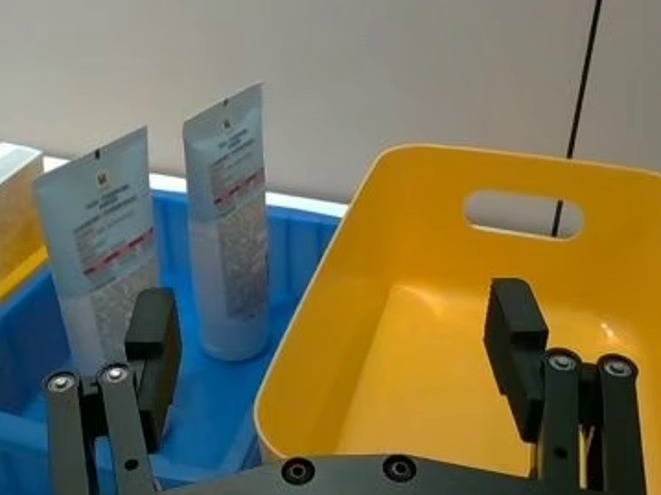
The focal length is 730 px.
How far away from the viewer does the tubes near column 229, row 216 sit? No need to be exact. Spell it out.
forty-one centimetres
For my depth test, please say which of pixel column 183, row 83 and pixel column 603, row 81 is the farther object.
pixel column 183, row 83
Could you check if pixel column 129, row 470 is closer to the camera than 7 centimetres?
no
